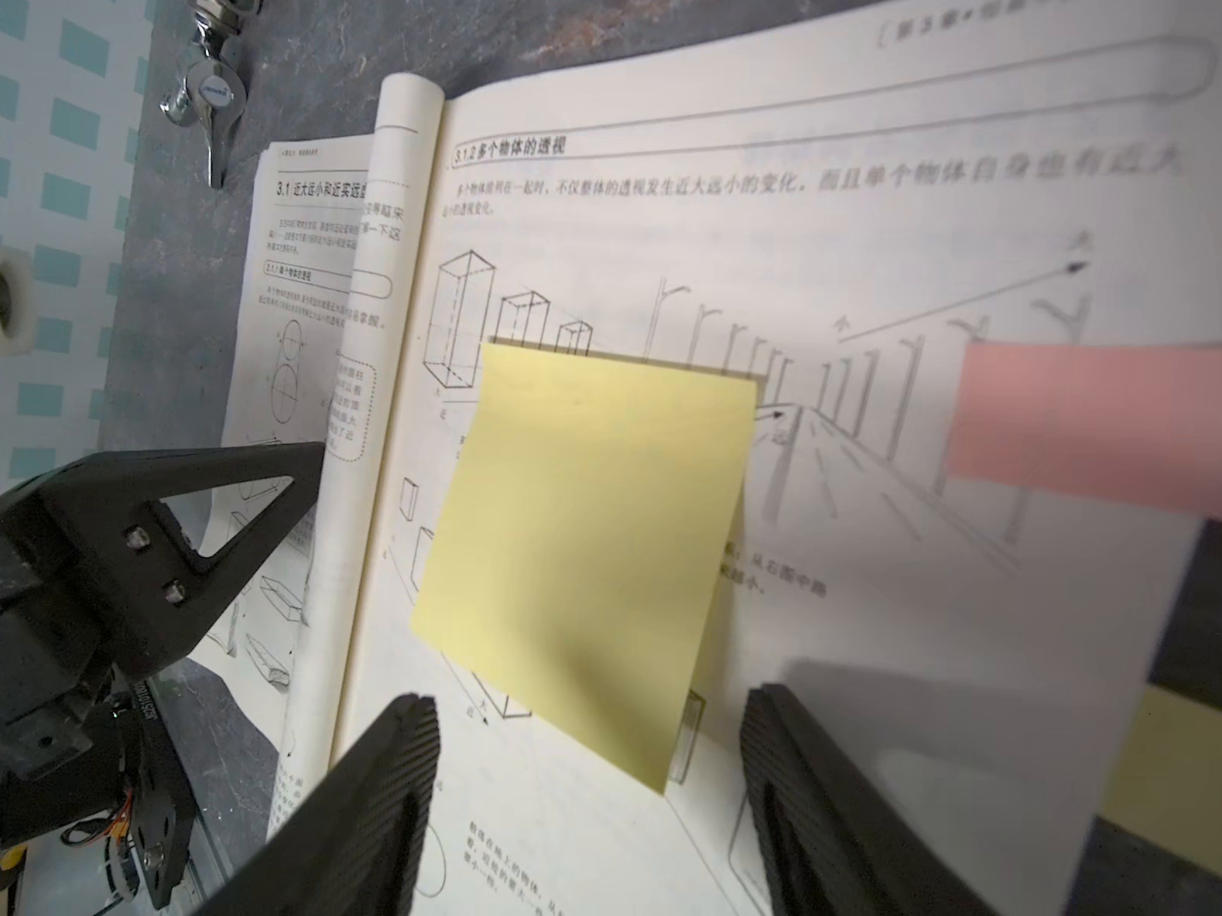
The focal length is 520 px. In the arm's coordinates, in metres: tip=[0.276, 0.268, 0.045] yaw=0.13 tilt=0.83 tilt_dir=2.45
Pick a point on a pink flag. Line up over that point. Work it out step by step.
Pink flag: pixel (1144, 429)
Where the gripper would land: (650, 701)
Offset right in the picture ≈ 0.078 m
Offset up in the picture ≈ 0.049 m
Picture right, in the arm's axes = (cos(yaw), sin(yaw)) = (cos(0.13), sin(0.13)) = (0.992, 0.130)
Picture up, in the arm's axes = (-sin(yaw), cos(yaw)) = (-0.130, 0.992)
Move = offset right * picture right + offset up * picture up = 0.078 * (0.992, 0.130) + 0.049 * (-0.130, 0.992) = (0.071, 0.059) m
Target = tip + move = (0.276, 0.268) + (0.071, 0.059) = (0.347, 0.327) m
Distance to move = sqrt(0.071^2 + 0.059^2) = 0.092 m
Lined up to begin with (within 0.02 m)? 0.092 >= 0.02, so no
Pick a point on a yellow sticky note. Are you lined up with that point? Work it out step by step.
Yellow sticky note: pixel (590, 534)
Where the gripper would land: (650, 701)
Offset right in the picture ≈ -0.016 m
Offset up in the picture ≈ 0.032 m
Picture right, in the arm's axes = (cos(yaw), sin(yaw)) = (cos(0.13), sin(0.13)) = (0.992, 0.130)
Picture up, in the arm's axes = (-sin(yaw), cos(yaw)) = (-0.130, 0.992)
Move = offset right * picture right + offset up * picture up = -0.016 * (0.992, 0.130) + 0.032 * (-0.130, 0.992) = (-0.020, 0.030) m
Target = tip + move = (0.276, 0.268) + (-0.020, 0.030) = (0.256, 0.298) m
Distance to move = sqrt((-0.020)^2 + 0.030^2) = 0.036 m
Lined up (within 0.02 m)? 0.036 >= 0.02, so no
